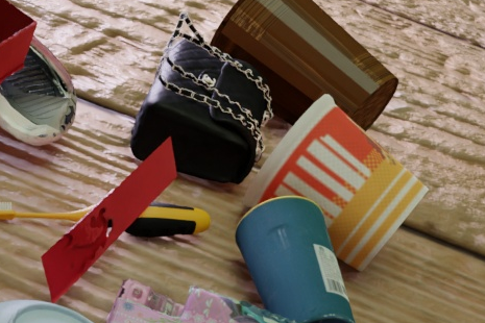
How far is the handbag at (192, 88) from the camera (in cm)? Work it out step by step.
Opposite edges: (190, 20), (133, 156)
Actual size: about 14.3 cm
Size in pixels = sqrt((190 - 133)^2 + (156 - 20)^2) = 147 px
Focal length: about 960 px
Distance from the camera = focal length * actual size / size in pixels = 960 * 14.3 / 147 = 93.4 cm
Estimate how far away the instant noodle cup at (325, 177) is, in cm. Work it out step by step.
Opposite edges: (276, 144), (391, 238)
Actual size: about 13.3 cm
Size in pixels = sqrt((391 - 276)^2 + (238 - 144)^2) = 149 px
Distance from the camera = focal length * actual size / size in pixels = 960 * 13.3 / 149 = 85.7 cm
